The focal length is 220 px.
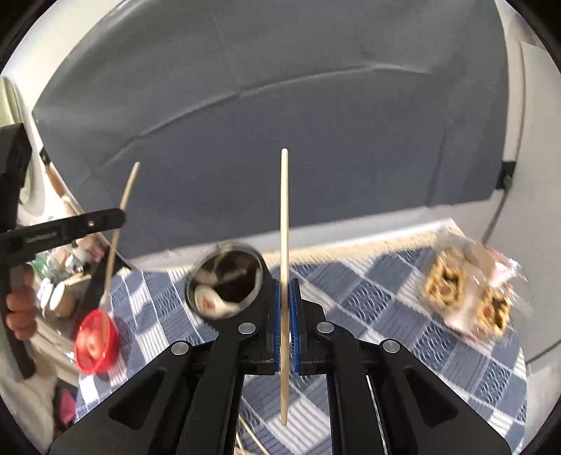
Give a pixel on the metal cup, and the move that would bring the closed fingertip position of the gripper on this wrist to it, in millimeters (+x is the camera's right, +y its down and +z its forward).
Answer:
[224,280], offset (-77, 30, 159)

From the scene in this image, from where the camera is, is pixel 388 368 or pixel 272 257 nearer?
pixel 388 368

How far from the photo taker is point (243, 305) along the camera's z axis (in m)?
0.208

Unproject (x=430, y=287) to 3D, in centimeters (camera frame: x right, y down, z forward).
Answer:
(24.1, 8.8, 27.4)

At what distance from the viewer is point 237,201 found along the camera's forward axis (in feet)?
1.424

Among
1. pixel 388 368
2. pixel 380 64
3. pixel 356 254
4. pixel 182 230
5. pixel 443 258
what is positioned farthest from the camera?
pixel 182 230

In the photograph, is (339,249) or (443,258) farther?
(339,249)

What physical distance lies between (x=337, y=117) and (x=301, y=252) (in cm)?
27.1

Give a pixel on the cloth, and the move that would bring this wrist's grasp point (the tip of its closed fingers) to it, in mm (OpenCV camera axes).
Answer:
(386, 287), offset (185, 60, 207)

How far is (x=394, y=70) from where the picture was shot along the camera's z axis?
231mm

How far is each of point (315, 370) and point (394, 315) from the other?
11.96 inches

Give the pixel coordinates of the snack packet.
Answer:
[470, 298]

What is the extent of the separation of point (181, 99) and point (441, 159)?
1.656ft

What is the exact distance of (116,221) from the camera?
157 mm

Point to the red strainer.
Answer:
(96, 341)

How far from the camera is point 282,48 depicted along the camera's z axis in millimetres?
228

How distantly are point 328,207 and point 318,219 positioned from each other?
38 millimetres

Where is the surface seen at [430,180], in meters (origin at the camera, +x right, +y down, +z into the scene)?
(0.325, -0.113, 0.372)

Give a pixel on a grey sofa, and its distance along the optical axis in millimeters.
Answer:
(281, 105), 294 millimeters

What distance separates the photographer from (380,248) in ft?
1.310

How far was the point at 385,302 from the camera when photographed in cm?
32.0

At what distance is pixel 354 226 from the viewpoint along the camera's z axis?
46.1cm
